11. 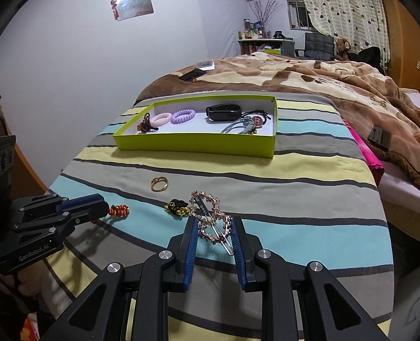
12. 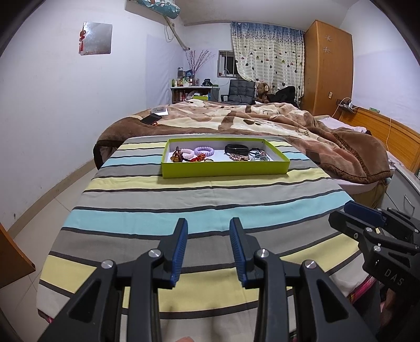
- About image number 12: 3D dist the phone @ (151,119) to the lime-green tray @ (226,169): 814 mm
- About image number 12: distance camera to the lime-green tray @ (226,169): 316 mm
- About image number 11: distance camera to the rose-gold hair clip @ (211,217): 125 mm
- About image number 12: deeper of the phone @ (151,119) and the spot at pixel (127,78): the spot at pixel (127,78)
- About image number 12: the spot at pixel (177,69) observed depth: 2359 mm
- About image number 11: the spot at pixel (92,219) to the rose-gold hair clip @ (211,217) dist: 118 mm
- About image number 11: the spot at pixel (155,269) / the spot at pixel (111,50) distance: 1716 mm
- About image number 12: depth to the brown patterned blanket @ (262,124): 950 mm
